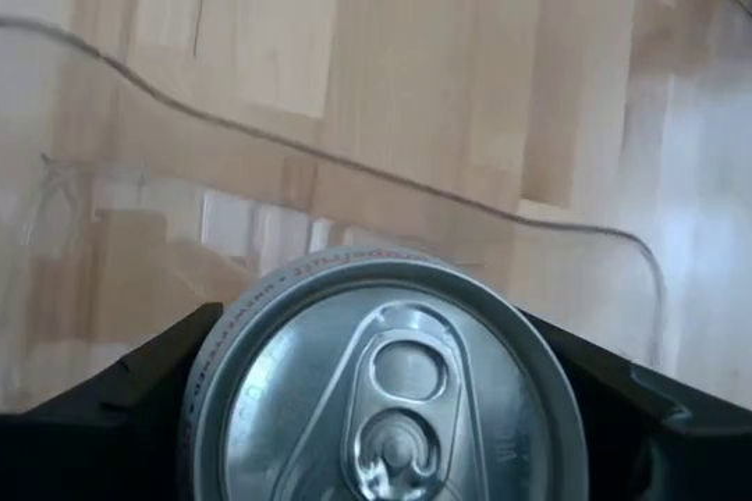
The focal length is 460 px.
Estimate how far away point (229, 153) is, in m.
0.226
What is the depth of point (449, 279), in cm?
7.2
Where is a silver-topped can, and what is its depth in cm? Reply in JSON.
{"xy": [379, 390], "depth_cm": 6.5}
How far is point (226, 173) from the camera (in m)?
0.225
